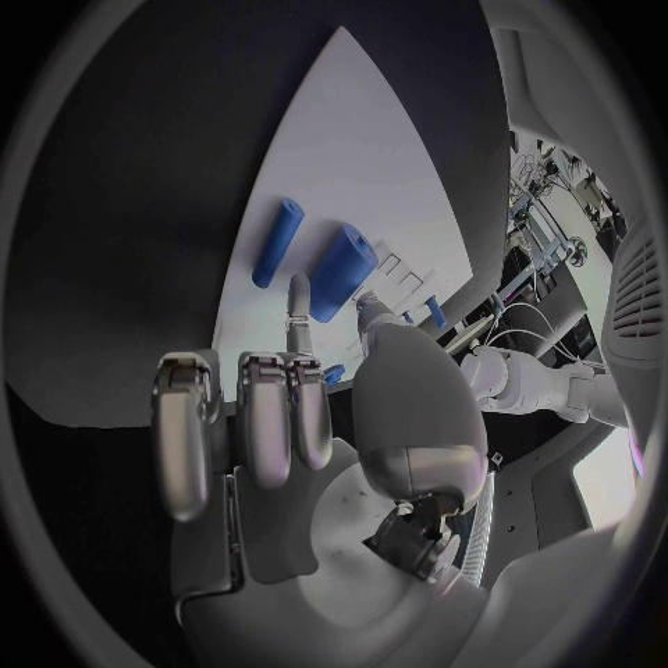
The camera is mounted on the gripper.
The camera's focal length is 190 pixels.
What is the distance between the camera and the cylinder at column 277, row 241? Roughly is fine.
Roughly 10 centimetres from the viewpoint.

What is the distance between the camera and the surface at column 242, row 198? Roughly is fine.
Roughly 9 centimetres from the viewpoint.

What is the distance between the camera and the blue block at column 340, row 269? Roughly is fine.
Roughly 12 centimetres from the viewpoint.

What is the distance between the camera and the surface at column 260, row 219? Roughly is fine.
Roughly 10 centimetres from the viewpoint.

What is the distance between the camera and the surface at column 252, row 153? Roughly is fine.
Roughly 7 centimetres from the viewpoint.

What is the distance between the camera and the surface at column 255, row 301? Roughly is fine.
Roughly 15 centimetres from the viewpoint.

